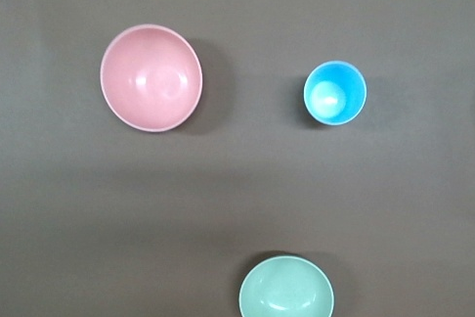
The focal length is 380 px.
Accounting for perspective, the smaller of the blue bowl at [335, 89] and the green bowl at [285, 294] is the blue bowl.
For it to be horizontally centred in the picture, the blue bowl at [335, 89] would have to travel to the left.
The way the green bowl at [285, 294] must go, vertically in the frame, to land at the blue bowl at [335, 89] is up.
